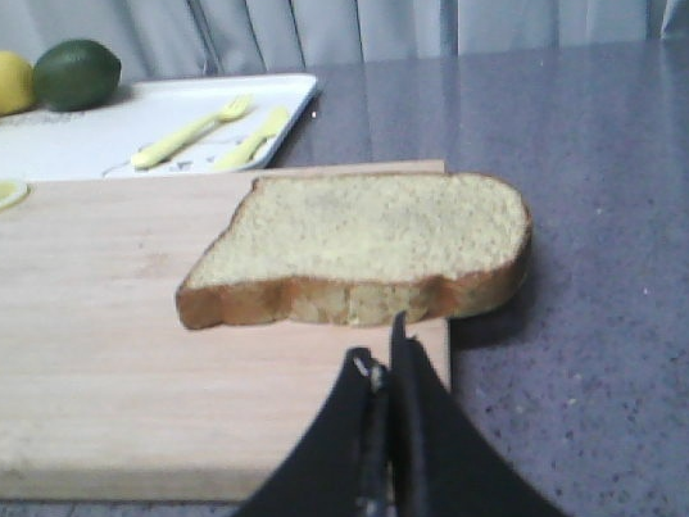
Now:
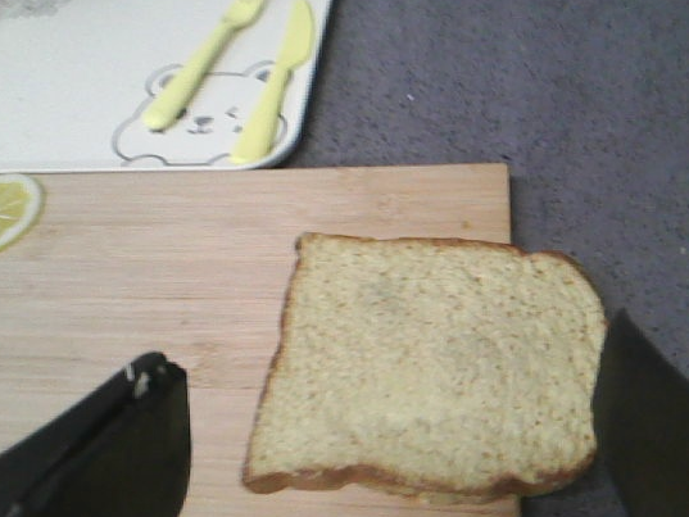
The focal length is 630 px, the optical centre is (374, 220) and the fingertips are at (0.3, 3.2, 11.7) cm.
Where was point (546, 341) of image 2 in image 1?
[470, 212]
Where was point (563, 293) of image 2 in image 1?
[486, 191]
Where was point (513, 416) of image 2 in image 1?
[439, 246]
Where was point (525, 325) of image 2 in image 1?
[452, 206]
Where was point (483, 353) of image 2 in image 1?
[413, 219]
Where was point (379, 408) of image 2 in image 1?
[315, 249]
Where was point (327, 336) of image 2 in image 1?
[274, 220]
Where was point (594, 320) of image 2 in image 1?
[512, 201]
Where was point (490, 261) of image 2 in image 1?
[424, 180]
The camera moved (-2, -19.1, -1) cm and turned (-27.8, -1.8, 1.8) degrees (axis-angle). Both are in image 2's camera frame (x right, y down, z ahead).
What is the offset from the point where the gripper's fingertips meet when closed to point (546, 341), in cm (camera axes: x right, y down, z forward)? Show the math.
In image 1: (470, 212)
Lens distortion: small
With the camera's turn undone = (470, 212) rotated by (27.8, 1.8, -1.8) degrees = (500, -128)
Disparity in y = -128 - 341 = -469 px
Pixels from centre = -128 - 220 = -348 px
Depth = (focal length * move down - pixels from centre * move ahead) / disparity = (630 * (-19.1) - (-348) * (-1)) / (-469) = (-12033 - 348) / (-469) = -12381 / (-469) = 26.4 cm
Right of the camera = (x - centre x) * depth / focal length = (546 - 374) * 26.4 / 630 = 7.2 cm
Down from the camera = (y - centre y) * depth / focal length = (341 - 220) * 26.4 / 630 = 5.1 cm
Offset = (right, down, depth) - fingertips = (7.2, 5.1, 26.4) - (0.3, 3.2, 11.7) = (6.9, 1.9, 14.7) cm
Between the fingers? no
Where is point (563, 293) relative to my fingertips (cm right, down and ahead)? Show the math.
In image 1: (486, 191)
Lens distortion: small
With the camera's turn undone = (486, 191) rotated by (27.8, 1.8, -1.8) degrees = (520, -156)
Disparity in y = -156 - 293 = -449 px
Pixels from centre = -156 - 220 = -376 px
Depth = (focal length * move down - pixels from centre * move ahead) / disparity = (630 * (-19.1) - (-376) * (-1)) / (-449) = (-12033 - 376) / (-449) = -12409 / (-449) = 27.6 cm
Right of the camera = (x - centre x) * depth / focal length = (563 - 374) * 27.6 / 630 = 8.3 cm
Down from the camera = (y - centre y) * depth / focal length = (293 - 220) * 27.6 / 630 = 3.2 cm
Offset = (right, down, depth) - fingertips = (8.3, 3.2, 27.6) - (0.3, 3.2, 11.7) = (8.0, 0.0, 15.9) cm
Between the fingers? no
